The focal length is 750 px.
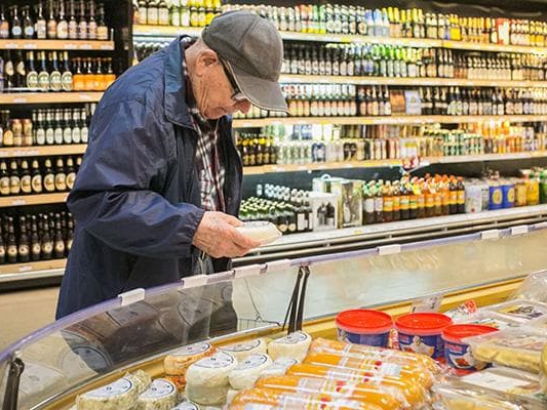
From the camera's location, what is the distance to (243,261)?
6173 millimetres

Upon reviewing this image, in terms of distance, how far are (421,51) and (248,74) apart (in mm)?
5957

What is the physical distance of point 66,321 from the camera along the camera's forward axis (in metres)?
1.60

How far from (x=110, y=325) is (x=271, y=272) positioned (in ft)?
1.65

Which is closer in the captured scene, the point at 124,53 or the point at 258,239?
the point at 258,239

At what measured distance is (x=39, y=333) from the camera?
152 centimetres

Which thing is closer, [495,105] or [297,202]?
[297,202]

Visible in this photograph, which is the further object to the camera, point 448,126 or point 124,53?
point 448,126

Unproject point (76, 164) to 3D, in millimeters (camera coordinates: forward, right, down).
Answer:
(6128, -1612, -332)

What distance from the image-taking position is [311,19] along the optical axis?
672 cm

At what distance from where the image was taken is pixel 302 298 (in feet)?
6.64

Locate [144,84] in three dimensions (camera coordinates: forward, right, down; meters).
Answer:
(2.08, -0.36, -0.33)

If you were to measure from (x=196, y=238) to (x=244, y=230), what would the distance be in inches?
5.1

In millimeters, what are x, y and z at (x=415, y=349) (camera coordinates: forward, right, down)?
(1710, 321, 327)

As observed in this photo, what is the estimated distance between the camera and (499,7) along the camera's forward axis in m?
8.90

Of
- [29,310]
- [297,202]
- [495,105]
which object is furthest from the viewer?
[495,105]

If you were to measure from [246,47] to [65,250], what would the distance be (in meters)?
4.39

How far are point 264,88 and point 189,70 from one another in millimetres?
273

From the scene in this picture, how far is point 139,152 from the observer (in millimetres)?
1981

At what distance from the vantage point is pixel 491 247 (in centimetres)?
277

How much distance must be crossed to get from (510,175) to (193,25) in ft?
15.7

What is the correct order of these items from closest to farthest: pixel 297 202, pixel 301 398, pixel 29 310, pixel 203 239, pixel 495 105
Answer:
pixel 301 398 → pixel 203 239 → pixel 29 310 → pixel 297 202 → pixel 495 105

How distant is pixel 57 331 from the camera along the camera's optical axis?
155cm
